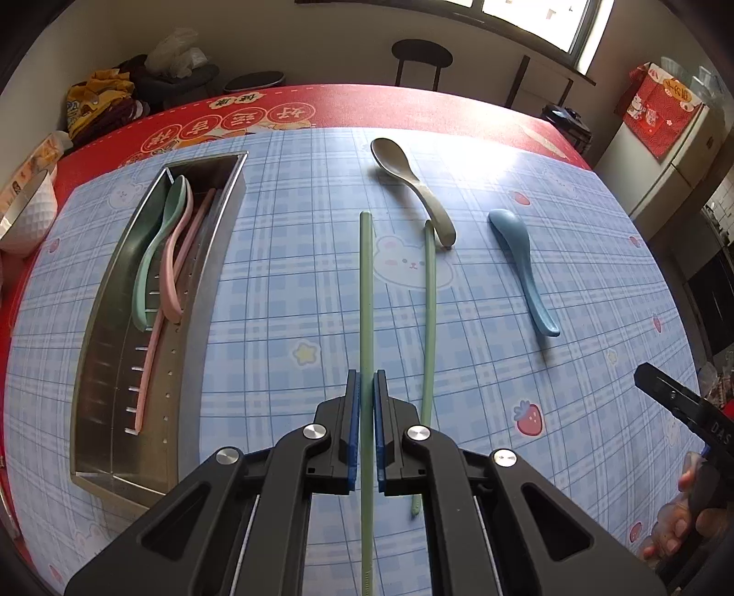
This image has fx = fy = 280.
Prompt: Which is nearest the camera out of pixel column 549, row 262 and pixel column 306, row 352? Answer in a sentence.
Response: Of pixel column 549, row 262 and pixel column 306, row 352, nearest the camera position is pixel column 306, row 352.

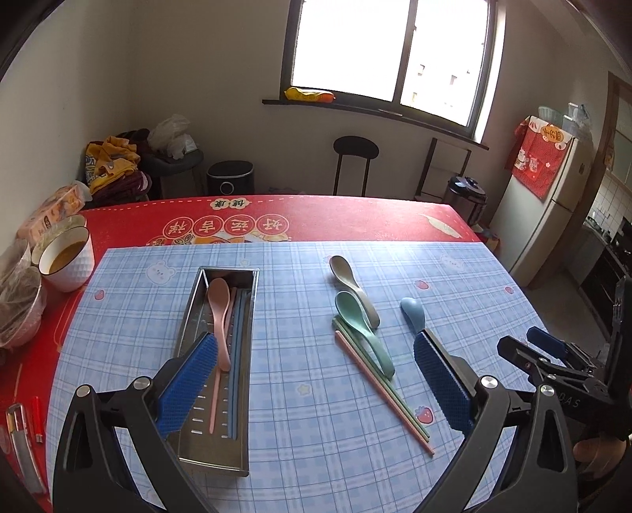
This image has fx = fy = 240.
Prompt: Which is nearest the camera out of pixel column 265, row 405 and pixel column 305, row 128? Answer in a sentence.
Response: Of pixel column 265, row 405 and pixel column 305, row 128, nearest the camera position is pixel column 265, row 405.

